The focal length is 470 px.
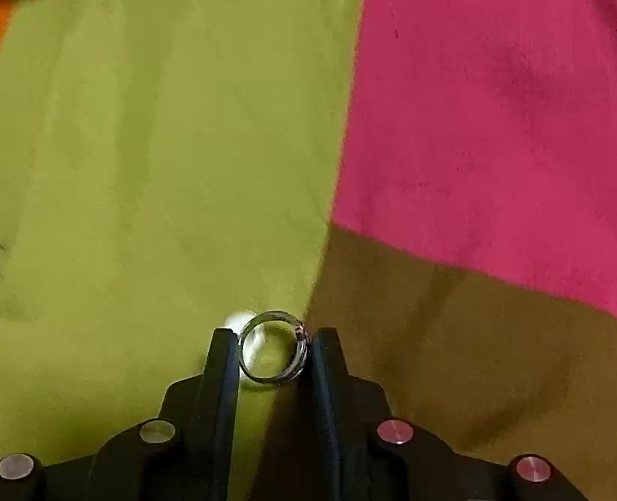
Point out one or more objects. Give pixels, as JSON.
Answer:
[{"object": "small silver ring", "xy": [300, 333]}, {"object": "clip", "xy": [236, 320]}]

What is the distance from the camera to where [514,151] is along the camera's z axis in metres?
0.125

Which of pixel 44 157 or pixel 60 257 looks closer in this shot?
pixel 60 257

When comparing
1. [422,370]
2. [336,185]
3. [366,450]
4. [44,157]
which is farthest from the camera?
[44,157]

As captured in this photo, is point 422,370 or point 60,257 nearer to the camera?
point 422,370

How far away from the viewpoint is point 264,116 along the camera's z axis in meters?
0.144

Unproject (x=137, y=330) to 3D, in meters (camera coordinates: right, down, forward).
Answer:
(-0.052, 0.025, 0.135)

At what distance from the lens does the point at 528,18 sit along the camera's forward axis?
124mm

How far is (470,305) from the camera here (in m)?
0.120

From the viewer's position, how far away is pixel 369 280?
5.13 inches

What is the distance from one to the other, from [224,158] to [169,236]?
0.031 meters

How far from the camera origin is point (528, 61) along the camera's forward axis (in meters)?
0.124

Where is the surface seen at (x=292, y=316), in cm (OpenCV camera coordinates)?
(-0.4, 1.8, 12.3)

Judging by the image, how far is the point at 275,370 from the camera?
0.374ft

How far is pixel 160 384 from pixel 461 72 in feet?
0.432

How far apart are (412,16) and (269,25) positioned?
5.0 cm

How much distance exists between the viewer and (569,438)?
96 mm

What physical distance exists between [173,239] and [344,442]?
91 mm
